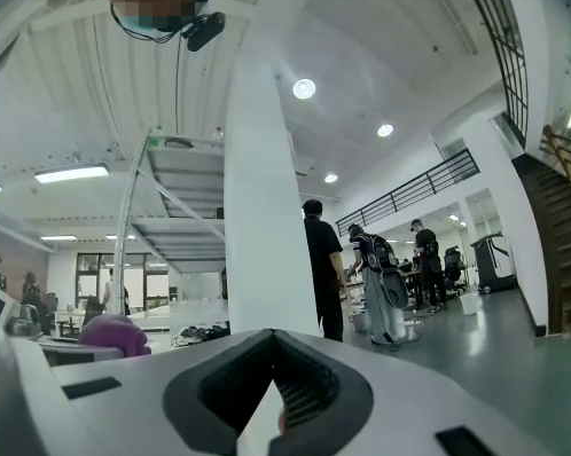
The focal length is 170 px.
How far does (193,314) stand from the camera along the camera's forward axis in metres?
0.604

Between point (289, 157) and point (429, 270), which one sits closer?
point (289, 157)

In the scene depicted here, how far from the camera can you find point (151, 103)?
1225 mm

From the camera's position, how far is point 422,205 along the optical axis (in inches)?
176.67

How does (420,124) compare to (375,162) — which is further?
(375,162)

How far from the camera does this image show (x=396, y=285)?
1624 mm

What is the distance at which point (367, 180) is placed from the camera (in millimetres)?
6435

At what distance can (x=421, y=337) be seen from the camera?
1.421m

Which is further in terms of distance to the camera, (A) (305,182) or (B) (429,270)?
(A) (305,182)

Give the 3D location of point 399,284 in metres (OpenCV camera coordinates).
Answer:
(1.244, 0.589, 1.631)

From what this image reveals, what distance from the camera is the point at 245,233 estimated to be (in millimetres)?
507

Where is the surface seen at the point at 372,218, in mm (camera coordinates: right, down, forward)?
(3277, -408, 6239)

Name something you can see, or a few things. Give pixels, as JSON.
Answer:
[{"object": "cloth", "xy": [114, 333]}]

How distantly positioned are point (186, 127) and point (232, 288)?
1.893 m

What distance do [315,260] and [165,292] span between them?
5481 mm

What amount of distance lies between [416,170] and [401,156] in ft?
2.449

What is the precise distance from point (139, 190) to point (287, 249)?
116.64 inches

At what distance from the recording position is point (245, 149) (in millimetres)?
614
